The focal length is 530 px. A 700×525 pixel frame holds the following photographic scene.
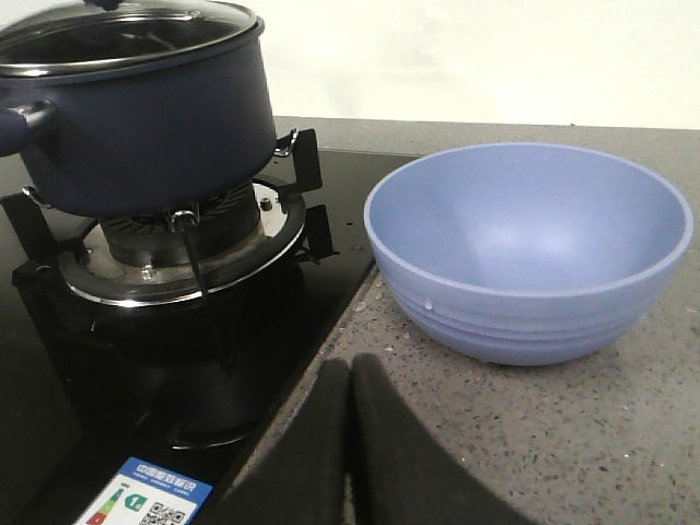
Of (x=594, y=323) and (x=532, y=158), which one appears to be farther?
(x=532, y=158)

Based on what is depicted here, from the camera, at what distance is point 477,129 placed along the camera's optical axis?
53.4cm

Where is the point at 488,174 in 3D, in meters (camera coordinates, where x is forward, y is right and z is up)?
(0.320, 0.080, 0.046)

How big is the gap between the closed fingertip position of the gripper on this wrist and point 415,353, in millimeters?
170

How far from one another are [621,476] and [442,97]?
0.43 meters

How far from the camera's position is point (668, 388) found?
0.25 m

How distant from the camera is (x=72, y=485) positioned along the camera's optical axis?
0.23 m

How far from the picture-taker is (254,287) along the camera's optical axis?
13.45 inches

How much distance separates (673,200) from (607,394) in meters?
0.10

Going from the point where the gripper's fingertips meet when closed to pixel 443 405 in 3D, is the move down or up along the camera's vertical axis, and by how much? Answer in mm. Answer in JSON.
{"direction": "down", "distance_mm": 41}

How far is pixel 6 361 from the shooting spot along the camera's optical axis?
0.31 metres

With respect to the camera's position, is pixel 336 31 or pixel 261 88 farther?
pixel 336 31

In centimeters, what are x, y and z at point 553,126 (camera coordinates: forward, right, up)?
(52.3, 19.4, 12.1)

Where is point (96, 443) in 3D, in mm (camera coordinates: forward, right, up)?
(251, -119, -89)

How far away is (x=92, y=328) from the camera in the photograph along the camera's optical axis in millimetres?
320

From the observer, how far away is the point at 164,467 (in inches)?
9.29

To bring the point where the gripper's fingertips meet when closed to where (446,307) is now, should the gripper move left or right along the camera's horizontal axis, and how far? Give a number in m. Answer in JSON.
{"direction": "right", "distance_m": 0.037}

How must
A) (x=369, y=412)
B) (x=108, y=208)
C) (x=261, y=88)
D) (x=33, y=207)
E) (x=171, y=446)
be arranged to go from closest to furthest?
1. (x=369, y=412)
2. (x=171, y=446)
3. (x=108, y=208)
4. (x=261, y=88)
5. (x=33, y=207)

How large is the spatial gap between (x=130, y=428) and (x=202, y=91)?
0.573 ft

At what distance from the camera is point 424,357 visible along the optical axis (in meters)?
0.28

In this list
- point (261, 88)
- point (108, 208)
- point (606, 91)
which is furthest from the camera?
point (606, 91)

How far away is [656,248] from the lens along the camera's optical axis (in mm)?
252

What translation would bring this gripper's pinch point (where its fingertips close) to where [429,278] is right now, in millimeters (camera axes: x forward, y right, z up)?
(93, 29, 21)

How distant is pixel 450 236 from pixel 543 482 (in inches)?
5.82

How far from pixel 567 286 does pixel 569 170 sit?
66 millimetres

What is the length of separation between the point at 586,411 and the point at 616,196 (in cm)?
11.6

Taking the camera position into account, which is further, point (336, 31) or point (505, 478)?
point (336, 31)
